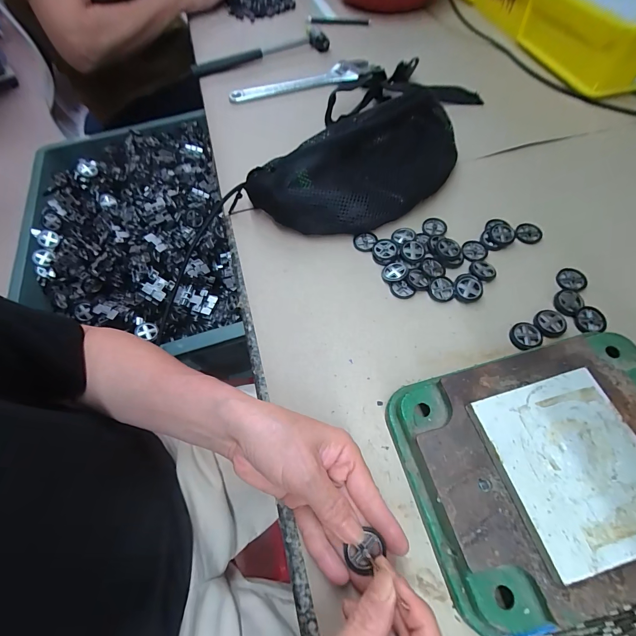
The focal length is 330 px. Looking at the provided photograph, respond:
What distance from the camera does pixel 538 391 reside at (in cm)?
23.6

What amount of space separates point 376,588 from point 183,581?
241 mm

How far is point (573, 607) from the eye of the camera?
0.19 m

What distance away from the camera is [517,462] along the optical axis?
0.21m

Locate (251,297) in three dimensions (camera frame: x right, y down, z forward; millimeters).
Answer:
(-72, -22, 357)

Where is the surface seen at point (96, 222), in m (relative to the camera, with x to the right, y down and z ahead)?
(-0.335, -0.144, 0.499)

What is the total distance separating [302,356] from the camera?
0.32 m

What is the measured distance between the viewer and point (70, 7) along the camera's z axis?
54.3cm

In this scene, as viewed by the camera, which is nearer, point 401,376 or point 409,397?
point 409,397

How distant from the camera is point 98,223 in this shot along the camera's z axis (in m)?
0.50

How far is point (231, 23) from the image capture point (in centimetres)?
71.7

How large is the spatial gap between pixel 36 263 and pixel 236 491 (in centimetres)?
42.4

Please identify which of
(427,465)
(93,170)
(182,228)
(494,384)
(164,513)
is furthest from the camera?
(93,170)

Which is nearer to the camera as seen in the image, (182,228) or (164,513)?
(164,513)

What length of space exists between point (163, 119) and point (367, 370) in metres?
0.67

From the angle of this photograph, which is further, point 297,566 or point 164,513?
point 164,513

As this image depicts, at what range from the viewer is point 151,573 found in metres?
0.31

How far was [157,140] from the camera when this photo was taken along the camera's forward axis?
584mm

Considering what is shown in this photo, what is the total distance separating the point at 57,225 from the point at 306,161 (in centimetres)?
42.8

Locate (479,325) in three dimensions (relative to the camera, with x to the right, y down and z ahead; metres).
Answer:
(0.159, 0.007, 0.322)

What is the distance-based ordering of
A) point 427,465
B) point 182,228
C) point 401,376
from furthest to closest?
point 182,228 > point 401,376 > point 427,465

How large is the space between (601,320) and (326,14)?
79.7 cm

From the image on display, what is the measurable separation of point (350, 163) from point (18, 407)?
14.20 inches
